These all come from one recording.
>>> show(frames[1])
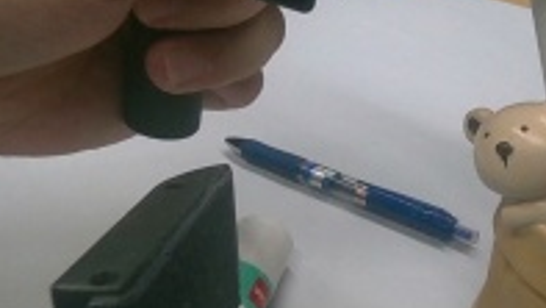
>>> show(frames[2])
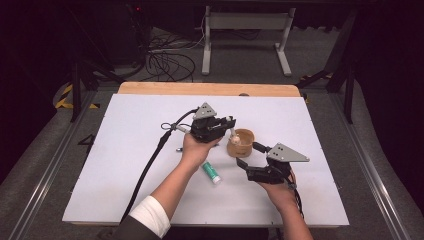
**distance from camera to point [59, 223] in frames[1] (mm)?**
306

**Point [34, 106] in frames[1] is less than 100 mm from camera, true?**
Nope

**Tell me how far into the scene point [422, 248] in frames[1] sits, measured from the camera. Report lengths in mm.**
251

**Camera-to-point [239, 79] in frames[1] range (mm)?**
197

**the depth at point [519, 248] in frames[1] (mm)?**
149

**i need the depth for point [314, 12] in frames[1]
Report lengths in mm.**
494

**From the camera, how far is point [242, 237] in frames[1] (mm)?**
239

